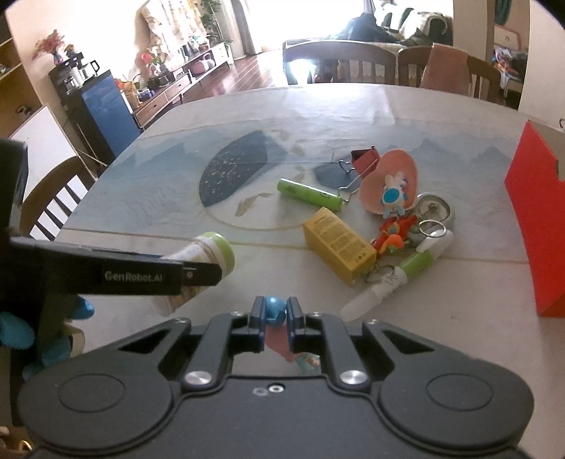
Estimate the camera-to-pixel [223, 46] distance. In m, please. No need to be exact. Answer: 3.4
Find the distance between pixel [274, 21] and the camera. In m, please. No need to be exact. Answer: 3.3
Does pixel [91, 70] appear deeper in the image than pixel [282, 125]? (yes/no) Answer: Yes
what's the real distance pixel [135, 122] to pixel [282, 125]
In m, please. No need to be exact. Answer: 2.3
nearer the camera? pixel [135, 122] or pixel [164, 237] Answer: pixel [164, 237]
